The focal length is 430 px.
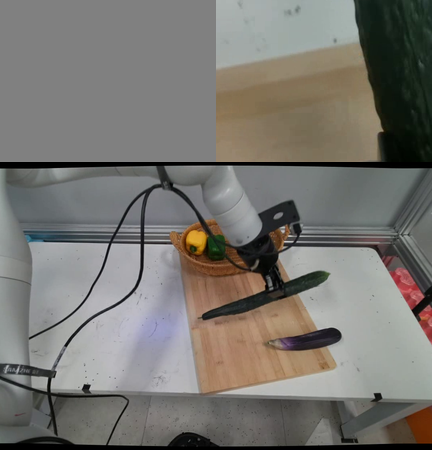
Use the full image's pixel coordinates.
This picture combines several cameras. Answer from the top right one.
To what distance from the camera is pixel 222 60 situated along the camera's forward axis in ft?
1.233

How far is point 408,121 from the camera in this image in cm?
15.0

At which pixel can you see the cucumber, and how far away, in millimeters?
[410, 64], 145 millimeters

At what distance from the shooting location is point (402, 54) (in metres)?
0.145

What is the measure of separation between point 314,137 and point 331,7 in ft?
0.383

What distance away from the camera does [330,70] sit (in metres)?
0.335

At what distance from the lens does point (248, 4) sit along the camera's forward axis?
1.267 ft

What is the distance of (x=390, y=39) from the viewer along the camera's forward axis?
0.145 meters

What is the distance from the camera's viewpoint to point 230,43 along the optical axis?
14.91 inches

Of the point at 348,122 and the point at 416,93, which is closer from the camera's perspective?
the point at 416,93

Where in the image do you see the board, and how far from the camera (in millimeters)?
[235, 135], 341 millimeters

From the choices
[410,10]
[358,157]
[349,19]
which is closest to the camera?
[410,10]

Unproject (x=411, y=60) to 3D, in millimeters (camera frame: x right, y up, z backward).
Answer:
(29, 7, -145)

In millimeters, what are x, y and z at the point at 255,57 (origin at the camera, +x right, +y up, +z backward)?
(-58, 20, -372)

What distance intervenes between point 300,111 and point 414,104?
7.52 inches

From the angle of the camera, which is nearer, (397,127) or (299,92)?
(397,127)

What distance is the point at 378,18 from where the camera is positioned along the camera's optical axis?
5.74 inches

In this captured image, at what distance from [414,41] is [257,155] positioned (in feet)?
0.712

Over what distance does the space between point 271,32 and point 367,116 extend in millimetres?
115
